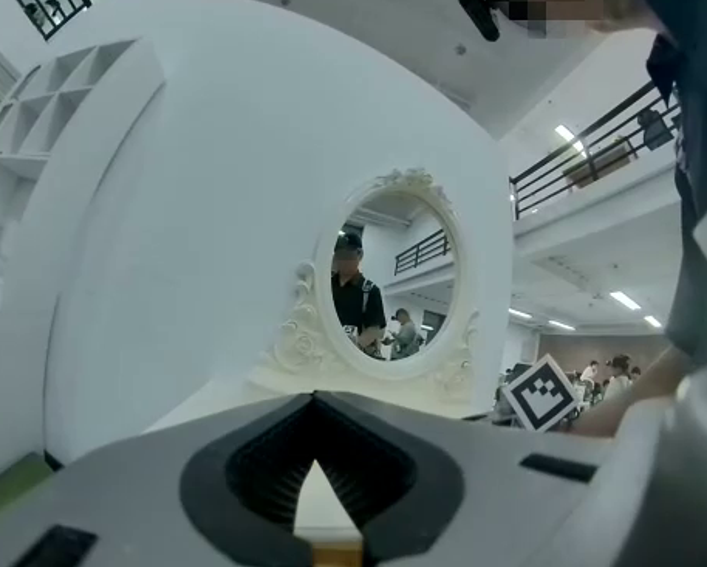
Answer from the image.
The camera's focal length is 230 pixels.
(1) how far away is pixel column 370, row 287 from the camera in this shot
Answer in inches. Just the number.
Solution: 30.3
(2) Tell me the distance from the viewpoint to pixel column 132, row 228. Answer in inches. Just the number.
Solution: 22.3
(3) Give me the range from the camera to pixel column 446, row 284. Answer in inches. Just the number.
Solution: 32.8
(4) Do you think pixel column 265, row 202 or pixel column 500, row 222 is closer to the camera?
Solution: pixel column 265, row 202
